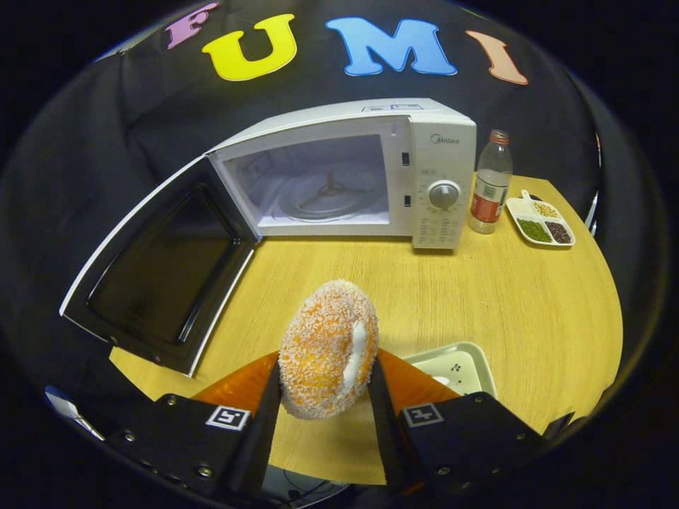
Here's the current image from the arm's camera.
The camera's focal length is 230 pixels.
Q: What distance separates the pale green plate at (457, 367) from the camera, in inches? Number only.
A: 8.7
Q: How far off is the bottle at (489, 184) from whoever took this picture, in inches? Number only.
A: 11.5
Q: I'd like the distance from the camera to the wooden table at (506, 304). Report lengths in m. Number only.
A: 0.261
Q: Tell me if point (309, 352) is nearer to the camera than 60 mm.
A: No.
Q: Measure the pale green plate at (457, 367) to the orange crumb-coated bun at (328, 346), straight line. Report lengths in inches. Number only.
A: 8.6
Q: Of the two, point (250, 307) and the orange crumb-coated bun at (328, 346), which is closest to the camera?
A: orange crumb-coated bun at (328, 346)
